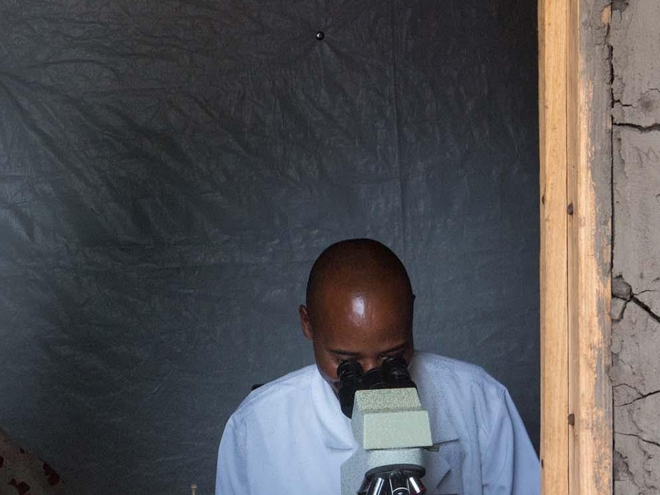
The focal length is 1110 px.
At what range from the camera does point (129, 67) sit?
4303 millimetres

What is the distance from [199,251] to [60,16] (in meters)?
1.10

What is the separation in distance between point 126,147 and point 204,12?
0.63 m

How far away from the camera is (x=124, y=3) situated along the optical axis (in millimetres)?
4256

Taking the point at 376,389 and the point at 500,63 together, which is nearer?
the point at 376,389

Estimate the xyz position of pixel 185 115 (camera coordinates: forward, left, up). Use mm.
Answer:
(4381, 575, 527)

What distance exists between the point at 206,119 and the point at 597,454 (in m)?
2.79

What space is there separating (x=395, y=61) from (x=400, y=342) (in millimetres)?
1895

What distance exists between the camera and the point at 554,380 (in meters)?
1.95

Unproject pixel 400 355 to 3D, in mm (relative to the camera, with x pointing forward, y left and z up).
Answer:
(2751, -169, -261)

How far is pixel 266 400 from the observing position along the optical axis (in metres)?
3.11

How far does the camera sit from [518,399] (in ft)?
15.8

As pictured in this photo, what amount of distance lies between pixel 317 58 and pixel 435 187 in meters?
0.72

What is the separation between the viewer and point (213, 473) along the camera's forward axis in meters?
4.67

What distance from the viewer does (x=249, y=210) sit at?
4.51 metres

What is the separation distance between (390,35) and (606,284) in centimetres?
271

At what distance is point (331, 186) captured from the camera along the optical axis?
4533 millimetres

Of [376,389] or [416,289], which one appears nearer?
[376,389]

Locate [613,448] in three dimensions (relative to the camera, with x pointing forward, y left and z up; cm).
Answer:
(192, -46, -33)

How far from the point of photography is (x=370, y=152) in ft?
14.9

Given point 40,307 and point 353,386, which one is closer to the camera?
point 353,386
